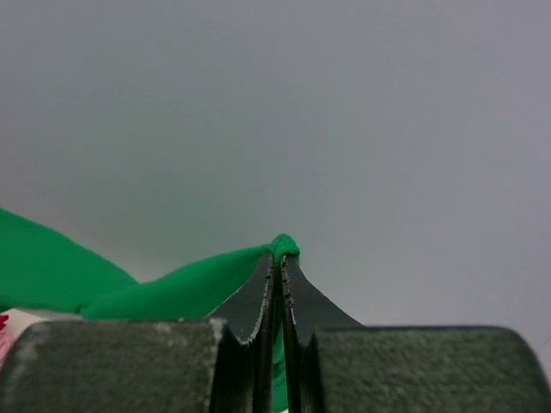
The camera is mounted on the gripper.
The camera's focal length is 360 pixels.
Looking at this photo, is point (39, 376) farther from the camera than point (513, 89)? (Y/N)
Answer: N
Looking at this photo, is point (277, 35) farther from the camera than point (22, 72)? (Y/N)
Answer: N
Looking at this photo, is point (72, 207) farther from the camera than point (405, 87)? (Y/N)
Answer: Y
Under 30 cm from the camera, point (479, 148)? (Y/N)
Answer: N
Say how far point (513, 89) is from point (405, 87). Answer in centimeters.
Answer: 12
